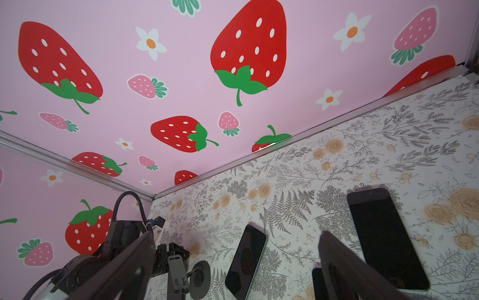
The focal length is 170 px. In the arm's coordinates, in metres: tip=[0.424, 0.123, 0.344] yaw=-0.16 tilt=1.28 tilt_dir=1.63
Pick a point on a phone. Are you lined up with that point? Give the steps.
Phone: pixel (386, 245)
Spot straight below the gripper: (350, 292)
Offset right in the picture ~ 0.081 m
Offset up in the picture ~ 0.056 m
Picture right, in the arm's axes = (cos(yaw), sin(yaw)) = (cos(-0.16), sin(-0.16)) = (0.987, -0.159)
Picture up, in the arm's axes = (-sin(yaw), cos(yaw)) = (0.159, 0.987)
Move = offset right * picture right + offset up * picture up = 0.081 * (0.987, -0.159) + 0.056 * (0.159, 0.987) = (0.089, 0.042) m
Target = tip + move = (0.424, 0.123) + (0.089, 0.042) = (0.513, 0.165) m
Length of the move = sqrt(0.089**2 + 0.042**2) = 0.098 m
Lined up (within 0.02 m)? 0.098 >= 0.02, so no
